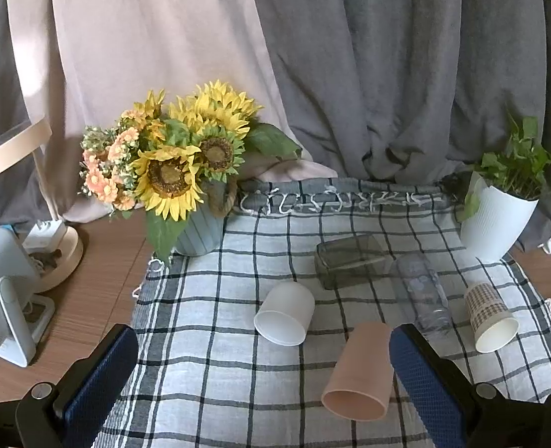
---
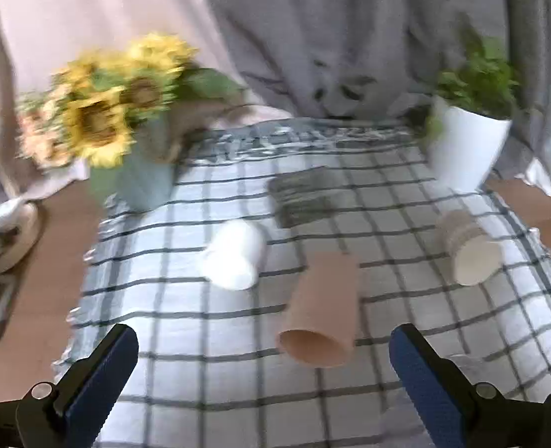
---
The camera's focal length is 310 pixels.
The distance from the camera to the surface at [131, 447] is 22.3 cm.
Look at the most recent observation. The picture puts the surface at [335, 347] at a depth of 28.7 cm.
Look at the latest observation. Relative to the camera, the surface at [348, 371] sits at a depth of 28.0 cm.
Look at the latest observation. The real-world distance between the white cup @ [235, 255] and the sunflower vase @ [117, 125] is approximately 19.7 cm.
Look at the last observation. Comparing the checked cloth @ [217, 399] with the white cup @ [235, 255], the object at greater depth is the white cup.
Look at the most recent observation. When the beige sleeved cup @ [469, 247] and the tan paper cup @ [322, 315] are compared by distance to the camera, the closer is the tan paper cup.
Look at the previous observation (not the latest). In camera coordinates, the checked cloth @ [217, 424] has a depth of 29.5 cm.
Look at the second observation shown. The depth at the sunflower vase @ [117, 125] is 29.7 cm.
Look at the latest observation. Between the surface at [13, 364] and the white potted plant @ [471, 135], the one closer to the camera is the surface at [13, 364].
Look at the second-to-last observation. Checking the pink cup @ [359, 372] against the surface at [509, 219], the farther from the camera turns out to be the surface at [509, 219].
